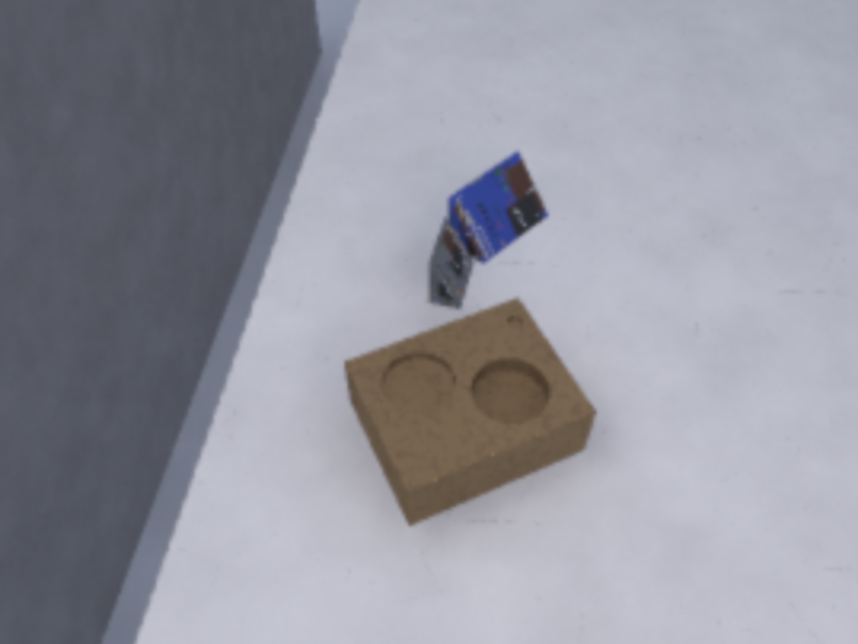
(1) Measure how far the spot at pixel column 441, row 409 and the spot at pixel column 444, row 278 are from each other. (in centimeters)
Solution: 13.5
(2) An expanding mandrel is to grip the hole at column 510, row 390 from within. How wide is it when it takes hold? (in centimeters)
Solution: 5.1
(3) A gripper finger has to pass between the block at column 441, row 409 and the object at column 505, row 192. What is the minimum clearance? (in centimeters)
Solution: 8.0
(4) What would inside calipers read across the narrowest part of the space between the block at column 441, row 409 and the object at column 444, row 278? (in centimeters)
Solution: 4.4
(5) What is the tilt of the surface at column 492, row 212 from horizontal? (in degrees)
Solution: 49
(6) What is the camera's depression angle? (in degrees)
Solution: 52
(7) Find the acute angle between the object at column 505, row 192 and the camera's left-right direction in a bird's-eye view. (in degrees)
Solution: 44
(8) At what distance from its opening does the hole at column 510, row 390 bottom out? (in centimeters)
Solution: 1.5
